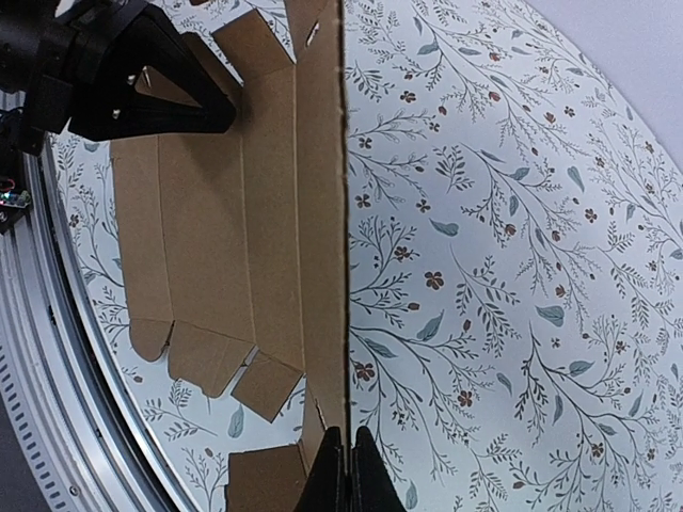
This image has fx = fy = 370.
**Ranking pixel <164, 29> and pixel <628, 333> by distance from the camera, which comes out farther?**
Pixel <628, 333>.

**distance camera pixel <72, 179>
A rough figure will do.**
About 322 millimetres.

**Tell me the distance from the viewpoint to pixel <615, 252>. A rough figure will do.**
About 317 millimetres.

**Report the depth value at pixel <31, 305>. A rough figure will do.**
About 280 millimetres.

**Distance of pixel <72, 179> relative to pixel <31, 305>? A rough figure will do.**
About 145 millimetres.

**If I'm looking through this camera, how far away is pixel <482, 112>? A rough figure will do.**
About 359 millimetres.

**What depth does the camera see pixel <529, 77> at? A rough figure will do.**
About 382 millimetres.

